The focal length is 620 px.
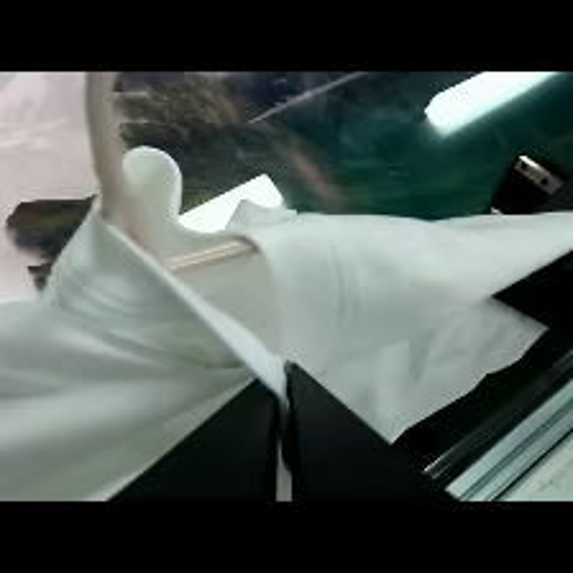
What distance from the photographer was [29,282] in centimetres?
61.9

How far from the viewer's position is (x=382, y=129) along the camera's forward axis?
0.783 meters

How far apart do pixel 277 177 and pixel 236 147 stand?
62 millimetres

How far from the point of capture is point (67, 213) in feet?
2.136

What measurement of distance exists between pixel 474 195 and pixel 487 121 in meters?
0.119

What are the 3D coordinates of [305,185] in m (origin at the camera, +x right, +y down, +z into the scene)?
(0.046, -0.133, 0.736)

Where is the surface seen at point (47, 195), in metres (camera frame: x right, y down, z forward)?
(-0.234, -0.107, 0.652)

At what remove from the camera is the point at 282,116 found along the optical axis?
0.764m

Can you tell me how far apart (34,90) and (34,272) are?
8.66 inches

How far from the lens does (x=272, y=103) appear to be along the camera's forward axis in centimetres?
76.7

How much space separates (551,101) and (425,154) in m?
0.214

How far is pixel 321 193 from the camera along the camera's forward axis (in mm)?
738

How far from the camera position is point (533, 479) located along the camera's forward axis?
0.628 meters

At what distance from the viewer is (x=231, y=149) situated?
0.733 meters

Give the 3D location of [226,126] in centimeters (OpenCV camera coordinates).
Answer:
(-5.0, -20.5, 74.3)

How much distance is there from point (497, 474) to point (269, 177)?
41.0 cm

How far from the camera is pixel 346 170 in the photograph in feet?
2.472

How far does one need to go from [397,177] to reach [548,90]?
27.6 centimetres
